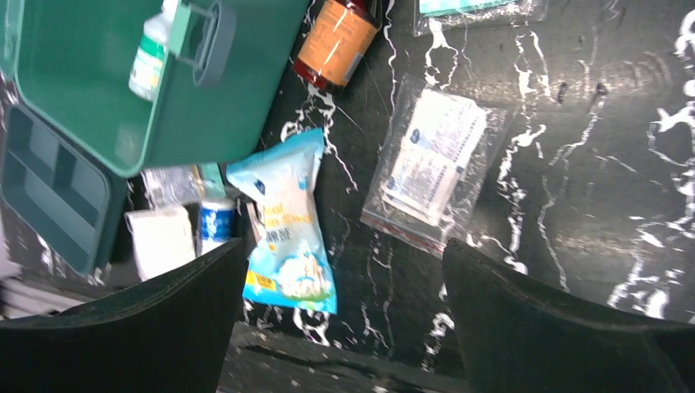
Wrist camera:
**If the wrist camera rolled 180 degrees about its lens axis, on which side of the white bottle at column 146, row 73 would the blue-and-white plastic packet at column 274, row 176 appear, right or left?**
Left

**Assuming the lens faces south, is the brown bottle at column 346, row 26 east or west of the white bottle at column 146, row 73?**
West

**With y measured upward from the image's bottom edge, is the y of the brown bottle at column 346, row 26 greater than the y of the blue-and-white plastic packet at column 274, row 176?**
Yes

